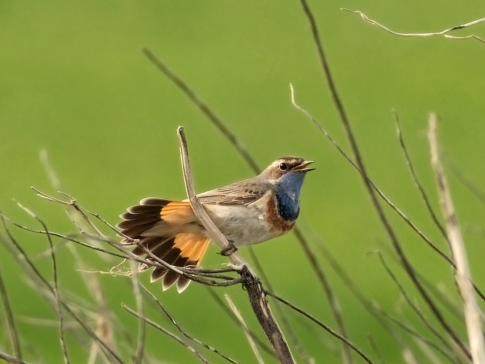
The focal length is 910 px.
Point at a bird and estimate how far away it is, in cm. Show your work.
Location: (225, 210)
Edges: (132, 250), (312, 169)
Size in pixels = √((312 - 132)² + (250 - 169)²) = 197 px
Actual size ≈ 14.9 cm
Depth = focal length · actual size / size in pixels = 910 · 14.9 / 197 = 68.8 cm
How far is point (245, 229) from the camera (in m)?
0.684
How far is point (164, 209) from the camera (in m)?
0.654
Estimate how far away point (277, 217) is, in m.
0.687
